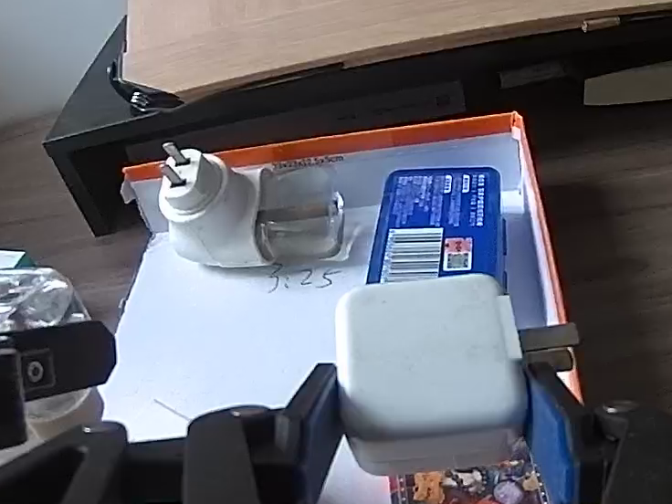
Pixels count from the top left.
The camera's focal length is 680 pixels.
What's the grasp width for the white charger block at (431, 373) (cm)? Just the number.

3.6

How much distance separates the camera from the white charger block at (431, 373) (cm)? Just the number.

12.9

